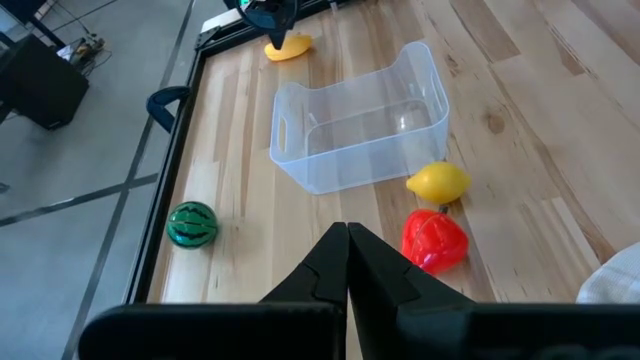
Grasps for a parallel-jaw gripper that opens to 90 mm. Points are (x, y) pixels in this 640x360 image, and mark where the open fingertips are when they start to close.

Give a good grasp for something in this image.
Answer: [[394, 250], [478, 239]]

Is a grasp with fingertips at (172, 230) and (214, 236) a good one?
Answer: Yes

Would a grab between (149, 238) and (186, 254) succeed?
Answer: No

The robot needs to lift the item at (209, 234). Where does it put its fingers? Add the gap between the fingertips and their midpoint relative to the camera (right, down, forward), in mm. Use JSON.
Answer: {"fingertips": [[177, 257], [210, 199]], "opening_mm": 85, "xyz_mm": [-167, 57, 423]}

